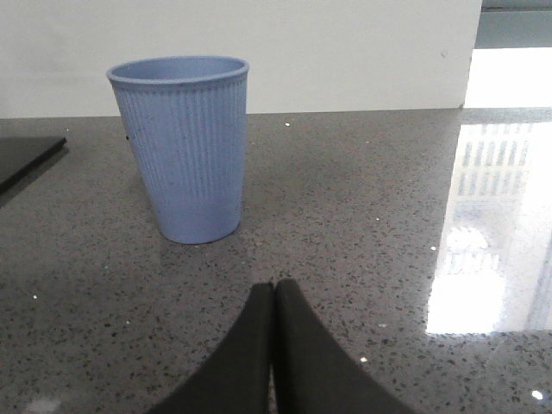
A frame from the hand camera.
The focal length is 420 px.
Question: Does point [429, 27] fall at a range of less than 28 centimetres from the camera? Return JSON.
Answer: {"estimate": false}

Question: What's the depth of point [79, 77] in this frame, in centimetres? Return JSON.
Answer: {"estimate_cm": 53.3}

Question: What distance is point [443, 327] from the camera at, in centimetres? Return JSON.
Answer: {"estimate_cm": 20.5}

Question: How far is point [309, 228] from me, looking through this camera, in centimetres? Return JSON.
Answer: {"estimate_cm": 28.9}

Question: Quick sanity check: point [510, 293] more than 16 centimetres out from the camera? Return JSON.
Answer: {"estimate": true}

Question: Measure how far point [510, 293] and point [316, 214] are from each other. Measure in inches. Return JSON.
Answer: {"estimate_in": 5.2}

